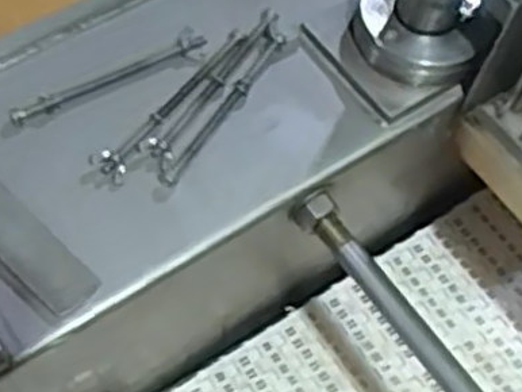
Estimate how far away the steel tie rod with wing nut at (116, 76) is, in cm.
53.3
